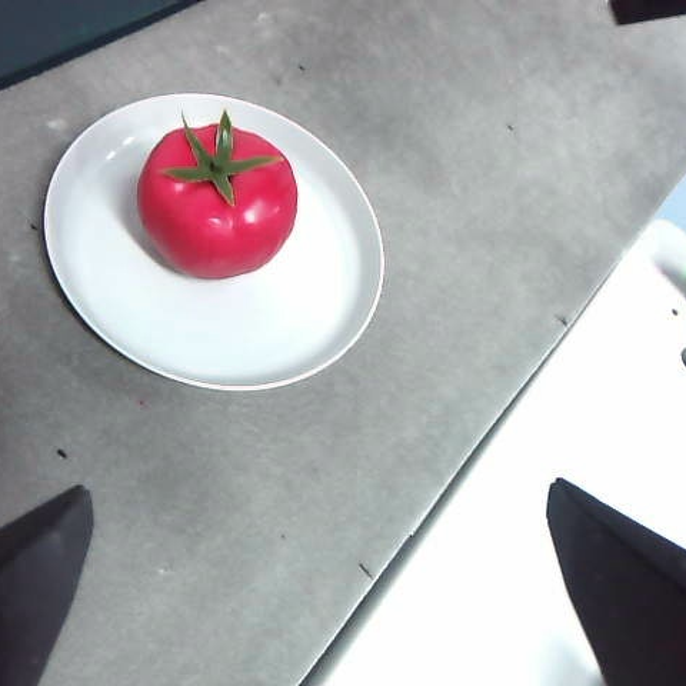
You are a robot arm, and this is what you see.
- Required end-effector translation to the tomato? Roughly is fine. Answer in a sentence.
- The displacement from the fingertips to the tomato in the end-effector frame is 5 cm left, 3 cm up and 21 cm forward.
